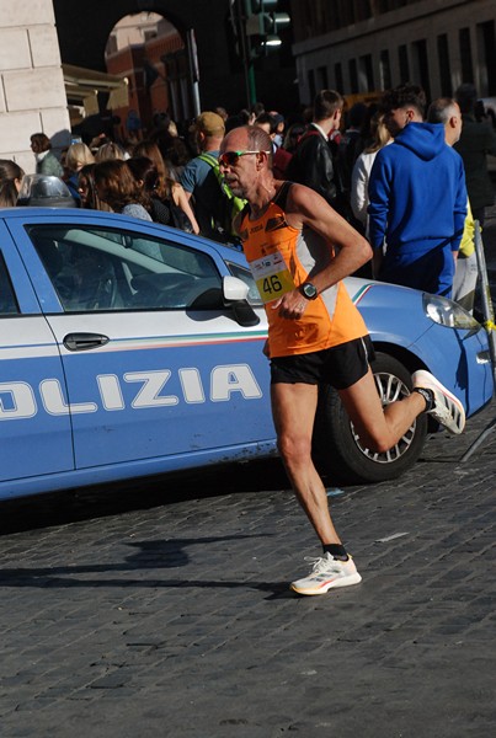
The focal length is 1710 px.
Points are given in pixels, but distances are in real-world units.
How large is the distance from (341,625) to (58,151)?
1669 cm

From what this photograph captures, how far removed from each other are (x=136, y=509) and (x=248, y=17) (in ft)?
32.3

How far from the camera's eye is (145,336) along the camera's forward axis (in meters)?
7.78

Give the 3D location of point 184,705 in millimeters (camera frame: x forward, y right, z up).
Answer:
(5121, -191, -1006)

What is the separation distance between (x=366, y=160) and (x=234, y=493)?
4.00 meters

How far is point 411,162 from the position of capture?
31.8 ft

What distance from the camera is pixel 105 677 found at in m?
5.51

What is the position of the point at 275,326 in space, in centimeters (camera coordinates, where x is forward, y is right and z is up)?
(643, 10, 16)

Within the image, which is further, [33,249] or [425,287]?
[425,287]

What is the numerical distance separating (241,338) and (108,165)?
10.2 feet

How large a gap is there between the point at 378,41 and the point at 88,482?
2422 inches

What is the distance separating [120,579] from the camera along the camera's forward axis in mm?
6875

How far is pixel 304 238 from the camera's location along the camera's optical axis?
20.9 ft

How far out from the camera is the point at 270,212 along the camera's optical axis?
638 centimetres

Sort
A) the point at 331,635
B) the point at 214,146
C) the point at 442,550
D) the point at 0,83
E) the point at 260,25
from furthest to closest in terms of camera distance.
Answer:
1. the point at 0,83
2. the point at 260,25
3. the point at 214,146
4. the point at 442,550
5. the point at 331,635

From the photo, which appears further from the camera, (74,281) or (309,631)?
(74,281)

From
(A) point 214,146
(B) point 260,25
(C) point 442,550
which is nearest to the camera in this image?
(C) point 442,550

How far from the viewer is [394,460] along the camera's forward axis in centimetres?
840

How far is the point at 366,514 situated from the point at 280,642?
6.64 ft

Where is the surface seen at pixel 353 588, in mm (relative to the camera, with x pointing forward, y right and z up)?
(6324, 391, -811)

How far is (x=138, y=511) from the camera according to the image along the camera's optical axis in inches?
330

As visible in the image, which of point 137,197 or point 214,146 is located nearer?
point 137,197

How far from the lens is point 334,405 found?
8.20 metres
